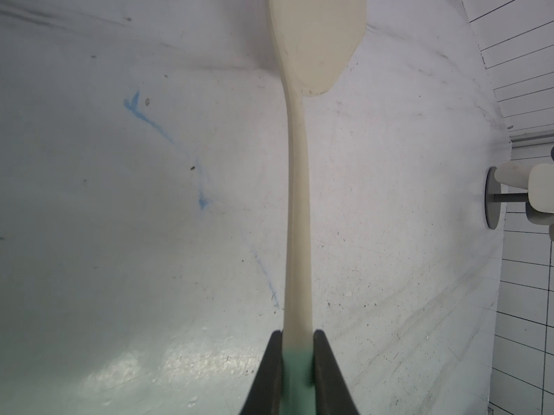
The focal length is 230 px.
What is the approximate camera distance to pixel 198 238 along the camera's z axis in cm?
13.4

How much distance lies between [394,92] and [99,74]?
26.9 centimetres

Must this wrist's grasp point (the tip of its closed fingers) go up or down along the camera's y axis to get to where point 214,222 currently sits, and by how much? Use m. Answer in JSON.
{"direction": "up", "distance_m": 0.042}

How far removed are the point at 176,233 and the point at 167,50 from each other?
0.289ft

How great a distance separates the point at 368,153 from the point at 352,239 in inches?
3.27

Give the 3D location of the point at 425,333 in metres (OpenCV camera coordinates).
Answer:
(0.214, 0.170, 0.323)

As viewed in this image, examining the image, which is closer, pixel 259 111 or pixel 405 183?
pixel 259 111

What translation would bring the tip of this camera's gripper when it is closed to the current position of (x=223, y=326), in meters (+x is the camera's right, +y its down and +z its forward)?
(-0.038, 0.017, 0.048)

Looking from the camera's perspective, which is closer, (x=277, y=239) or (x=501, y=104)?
(x=277, y=239)

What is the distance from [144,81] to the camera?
4.60 inches

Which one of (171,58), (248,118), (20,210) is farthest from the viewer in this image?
(248,118)

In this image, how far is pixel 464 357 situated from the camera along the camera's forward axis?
44.1 cm

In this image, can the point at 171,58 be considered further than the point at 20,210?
Yes

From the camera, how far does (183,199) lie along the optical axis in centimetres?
12.9

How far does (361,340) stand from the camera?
229mm

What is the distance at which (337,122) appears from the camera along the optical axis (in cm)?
20.2

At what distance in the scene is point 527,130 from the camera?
2.091 ft

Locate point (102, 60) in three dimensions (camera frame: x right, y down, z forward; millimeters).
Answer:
(-76, -61, 107)

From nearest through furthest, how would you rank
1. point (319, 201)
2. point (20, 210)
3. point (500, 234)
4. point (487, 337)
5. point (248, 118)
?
point (20, 210) < point (248, 118) < point (319, 201) < point (487, 337) < point (500, 234)

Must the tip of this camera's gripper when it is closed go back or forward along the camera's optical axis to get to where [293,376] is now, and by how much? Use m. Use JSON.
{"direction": "back", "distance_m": 0.022}

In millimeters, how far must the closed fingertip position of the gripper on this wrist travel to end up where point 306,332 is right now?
20

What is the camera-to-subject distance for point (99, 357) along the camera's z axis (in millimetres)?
109

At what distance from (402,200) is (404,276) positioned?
0.09 m

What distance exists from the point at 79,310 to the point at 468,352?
0.64 m

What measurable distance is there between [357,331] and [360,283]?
0.146 feet

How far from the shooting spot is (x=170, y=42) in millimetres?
123

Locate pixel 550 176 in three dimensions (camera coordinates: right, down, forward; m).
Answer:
(0.521, -0.056, 0.412)
